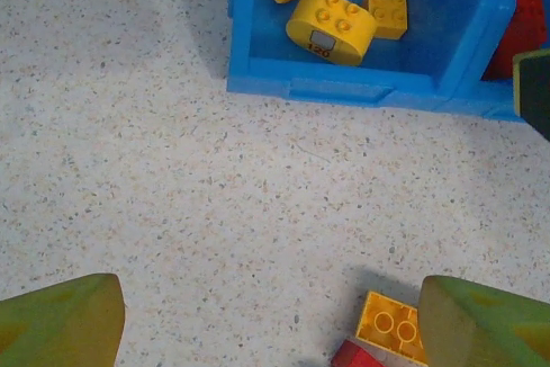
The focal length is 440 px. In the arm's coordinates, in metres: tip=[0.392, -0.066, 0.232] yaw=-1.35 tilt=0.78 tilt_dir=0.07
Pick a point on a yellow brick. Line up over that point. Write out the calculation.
Yellow brick: pixel (334, 28)
Spot straight below the gripper: (223, 279)
Error right in the picture: about 0.072 m
Error up in the picture: about 0.174 m
Picture right, in the arm's axes = (cos(yaw), sin(yaw)) = (cos(-1.35), sin(-1.35)) = (0.219, -0.976)
Picture up, in the arm's axes = (-sin(yaw), cos(yaw)) = (0.976, 0.219)
Move = error right * picture right + error up * picture up = 0.072 * (0.219, -0.976) + 0.174 * (0.976, 0.219) = (0.186, -0.032) m
Goal = tip + move = (0.392, -0.066) + (0.186, -0.032) = (0.578, -0.098) m
Length of the move = sqrt(0.186^2 + (-0.032)^2) = 0.189 m
Lined up to begin with (within 0.02 m)? 0.189 >= 0.02, so no
